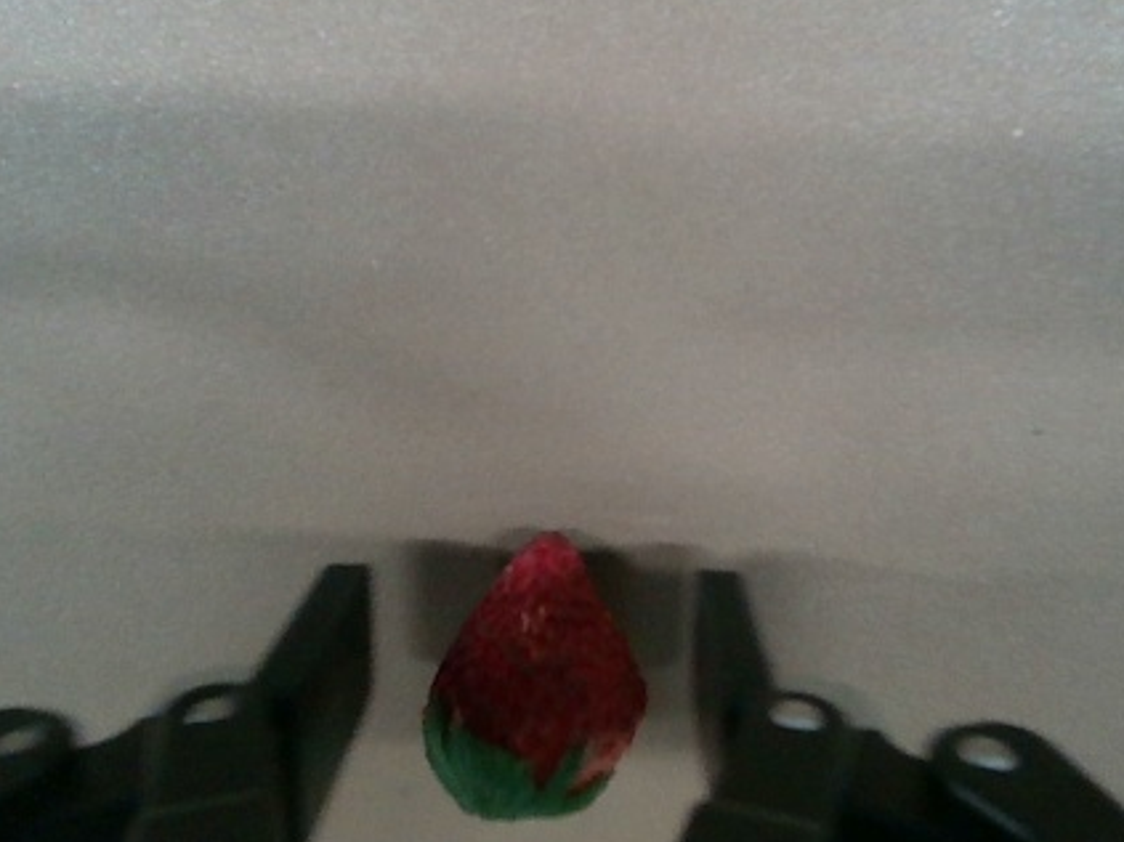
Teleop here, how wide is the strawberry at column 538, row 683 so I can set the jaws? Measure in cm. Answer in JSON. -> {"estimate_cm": 2.9}
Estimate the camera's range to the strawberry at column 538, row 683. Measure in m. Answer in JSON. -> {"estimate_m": 0.142}
